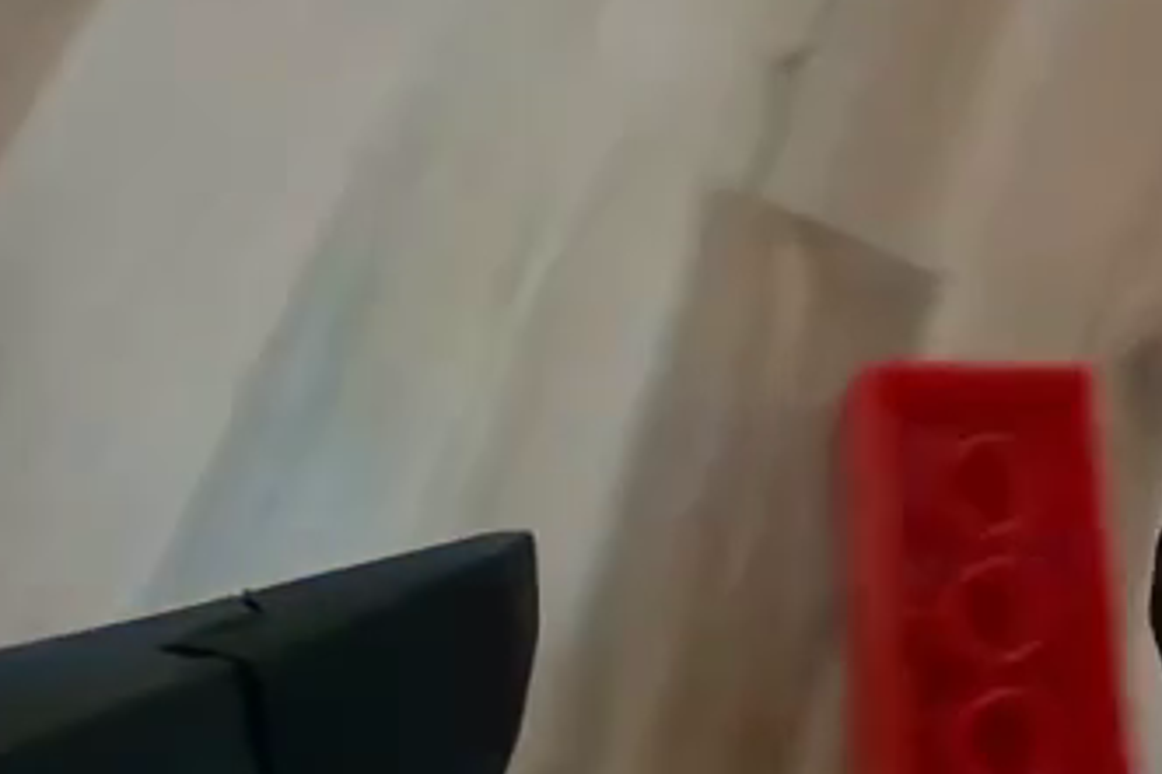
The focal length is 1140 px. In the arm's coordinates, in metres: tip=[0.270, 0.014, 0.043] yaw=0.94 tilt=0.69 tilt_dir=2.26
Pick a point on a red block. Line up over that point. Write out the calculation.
Red block: at (992, 618)
Where the gripper would land: (743, 637)
Error right in the image ≈ 0.030 m
Error up in the image ≈ 0.002 m
Image right, in the arm's axes = (cos(yaw), sin(yaw)) = (cos(0.94), sin(0.94)) = (0.590, 0.808)
Image up, in the arm's axes = (-sin(yaw), cos(yaw)) = (-0.808, 0.590)
Move = error right × image right + error up × image up = 0.030 × (0.590, 0.808) + 0.002 × (-0.808, 0.590) = (0.016, 0.025) m
Target = tip + move = (0.270, 0.014) + (0.016, 0.025) = (0.286, 0.039) m
Distance to move = √(0.016² + 0.025²) = 0.030 m
Lined up already (within 0.02 m)? 0.030 ≥ 0.02, so no
